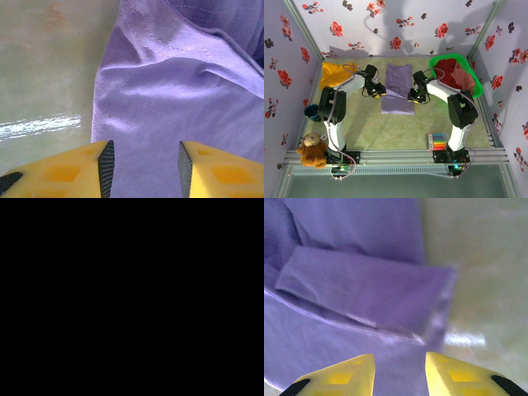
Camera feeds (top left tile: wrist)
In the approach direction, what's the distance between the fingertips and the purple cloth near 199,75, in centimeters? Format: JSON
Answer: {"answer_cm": 6.0}
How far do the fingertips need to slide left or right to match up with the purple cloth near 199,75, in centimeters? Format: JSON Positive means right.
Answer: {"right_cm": 3.6}
